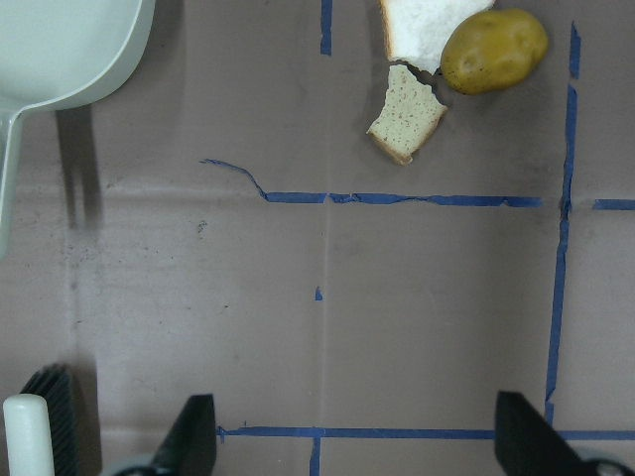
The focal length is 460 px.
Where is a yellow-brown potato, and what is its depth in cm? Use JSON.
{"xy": [497, 47], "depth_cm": 38.4}
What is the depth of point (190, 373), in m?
0.465
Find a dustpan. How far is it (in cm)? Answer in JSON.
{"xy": [69, 52], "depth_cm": 43.0}
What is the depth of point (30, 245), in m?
0.451
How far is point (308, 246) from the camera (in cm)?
45.3
